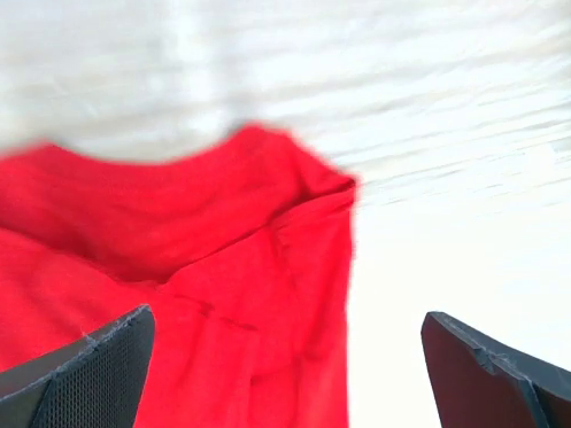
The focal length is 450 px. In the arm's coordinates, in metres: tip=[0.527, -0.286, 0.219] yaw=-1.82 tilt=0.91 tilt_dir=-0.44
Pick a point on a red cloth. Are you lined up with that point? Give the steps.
Red cloth: pixel (228, 236)
Where the gripper would land if it went straight down: (235, 288)
Error right in the picture ≈ -0.005 m
Error up in the picture ≈ 0.037 m
Picture right, in the arm's axes = (cos(yaw), sin(yaw)) = (cos(-1.82), sin(-1.82)) = (-0.247, -0.969)
Picture up, in the arm's axes = (-sin(yaw), cos(yaw)) = (0.969, -0.247)
Move = error right · picture right + error up · picture up = -0.005 · (-0.247, -0.969) + 0.037 · (0.969, -0.247) = (0.037, -0.004) m
New position = tip + move = (0.527, -0.286) + (0.037, -0.004) = (0.564, -0.290) m
Length of the move = √(0.037² + (-0.004)²) = 0.037 m
Lined up (within 0.02 m)? 0.037 ≥ 0.02, so no
